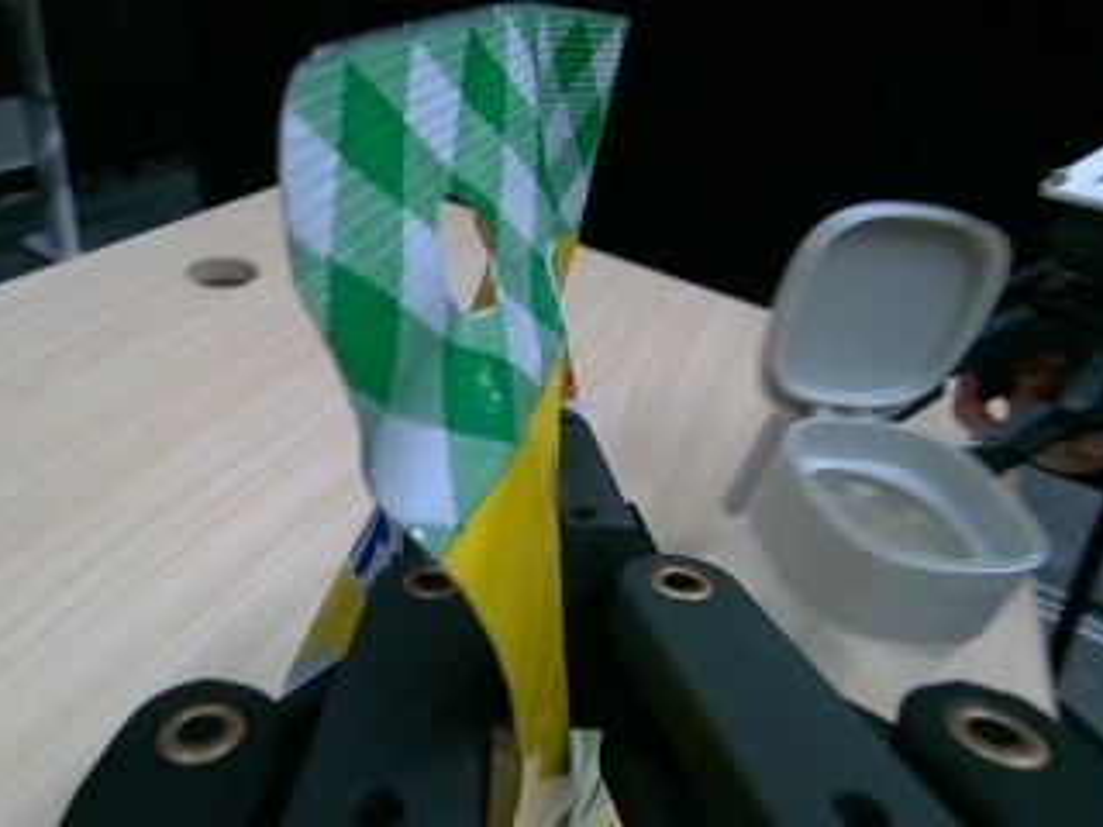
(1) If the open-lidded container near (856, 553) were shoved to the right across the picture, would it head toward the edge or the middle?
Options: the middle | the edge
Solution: the edge
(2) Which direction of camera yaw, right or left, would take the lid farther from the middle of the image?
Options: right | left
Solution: left
